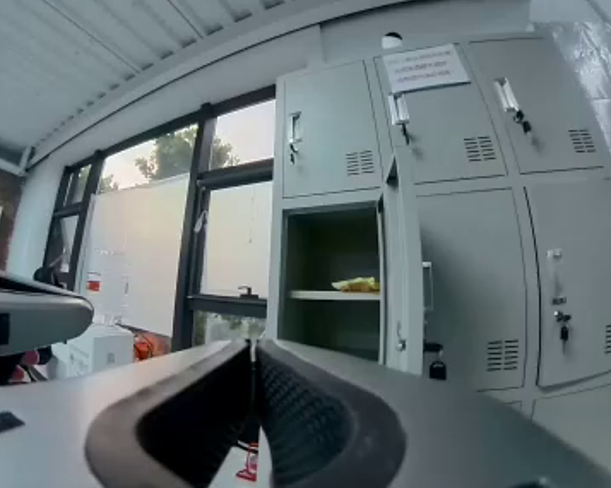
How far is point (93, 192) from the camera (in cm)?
223.6

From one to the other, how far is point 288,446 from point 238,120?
6.545 feet

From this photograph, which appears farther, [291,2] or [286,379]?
[291,2]

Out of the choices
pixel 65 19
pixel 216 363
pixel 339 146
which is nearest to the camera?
pixel 216 363

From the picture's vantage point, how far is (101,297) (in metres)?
1.153

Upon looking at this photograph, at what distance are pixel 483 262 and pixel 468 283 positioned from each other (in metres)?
0.054

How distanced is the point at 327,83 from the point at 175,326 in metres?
1.590

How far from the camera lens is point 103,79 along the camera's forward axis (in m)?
1.623

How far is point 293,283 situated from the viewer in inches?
28.70

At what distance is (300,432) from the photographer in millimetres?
83

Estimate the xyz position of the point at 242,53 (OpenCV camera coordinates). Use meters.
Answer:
(-0.397, -1.299, 1.442)

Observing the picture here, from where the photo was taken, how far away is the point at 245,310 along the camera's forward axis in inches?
55.86

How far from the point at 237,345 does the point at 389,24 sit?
1775 millimetres

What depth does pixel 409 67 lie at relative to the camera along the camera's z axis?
61.6cm

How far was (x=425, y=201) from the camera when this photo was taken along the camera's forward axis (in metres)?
0.567

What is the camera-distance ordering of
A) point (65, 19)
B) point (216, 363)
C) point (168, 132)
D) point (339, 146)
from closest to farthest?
point (216, 363) → point (339, 146) → point (65, 19) → point (168, 132)

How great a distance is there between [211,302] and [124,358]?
605 mm

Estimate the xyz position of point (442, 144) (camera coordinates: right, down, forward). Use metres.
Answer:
(0.334, -0.225, 0.569)

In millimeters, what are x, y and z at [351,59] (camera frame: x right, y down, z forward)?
(162, -558, 679)

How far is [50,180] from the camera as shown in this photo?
243.4 cm

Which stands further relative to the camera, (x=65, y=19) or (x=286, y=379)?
(x=65, y=19)

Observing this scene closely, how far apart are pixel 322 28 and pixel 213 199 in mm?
1358
